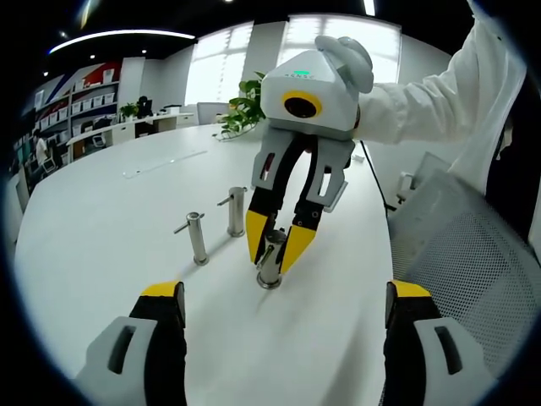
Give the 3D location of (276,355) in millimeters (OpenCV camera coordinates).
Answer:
(-5, 127, 112)

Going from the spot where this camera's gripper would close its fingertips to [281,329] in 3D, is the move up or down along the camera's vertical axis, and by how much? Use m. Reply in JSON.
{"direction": "down", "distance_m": 0.055}

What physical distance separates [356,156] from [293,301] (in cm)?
83.8

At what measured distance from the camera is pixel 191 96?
3125 millimetres

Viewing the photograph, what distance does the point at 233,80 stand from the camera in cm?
261.3

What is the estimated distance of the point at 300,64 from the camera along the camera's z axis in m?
0.090

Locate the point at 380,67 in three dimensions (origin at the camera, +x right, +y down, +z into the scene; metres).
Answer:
(1.324, -1.861, 1.575)

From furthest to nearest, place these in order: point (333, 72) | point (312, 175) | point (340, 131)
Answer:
1. point (312, 175)
2. point (340, 131)
3. point (333, 72)

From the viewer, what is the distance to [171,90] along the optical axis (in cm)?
326.2

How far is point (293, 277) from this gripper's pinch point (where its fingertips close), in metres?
0.080

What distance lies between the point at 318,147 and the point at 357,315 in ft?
0.576

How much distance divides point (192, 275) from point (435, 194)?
1.313 feet

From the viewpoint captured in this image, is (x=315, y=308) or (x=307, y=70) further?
(x=315, y=308)

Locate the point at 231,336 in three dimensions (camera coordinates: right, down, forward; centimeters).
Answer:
(-4.4, 11.3, 12.1)

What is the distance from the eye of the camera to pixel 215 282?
0.167 m

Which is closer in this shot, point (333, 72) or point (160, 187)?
point (333, 72)

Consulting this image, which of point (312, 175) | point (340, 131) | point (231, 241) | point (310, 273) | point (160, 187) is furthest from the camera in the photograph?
point (160, 187)

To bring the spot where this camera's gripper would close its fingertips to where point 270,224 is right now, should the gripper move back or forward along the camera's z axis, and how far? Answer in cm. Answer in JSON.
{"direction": "forward", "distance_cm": 4.4}

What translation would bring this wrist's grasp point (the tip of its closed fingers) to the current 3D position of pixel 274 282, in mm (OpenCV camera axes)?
(-12, 22, 61)

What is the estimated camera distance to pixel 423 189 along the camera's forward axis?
27.5cm

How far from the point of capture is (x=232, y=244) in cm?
22.1

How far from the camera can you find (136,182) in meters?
0.309

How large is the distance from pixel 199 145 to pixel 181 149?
0.258 ft

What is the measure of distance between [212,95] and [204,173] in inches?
139.18

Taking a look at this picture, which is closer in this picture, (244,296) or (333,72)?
(333,72)

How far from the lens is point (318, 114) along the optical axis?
0.110 m

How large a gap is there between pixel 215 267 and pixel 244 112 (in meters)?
0.810
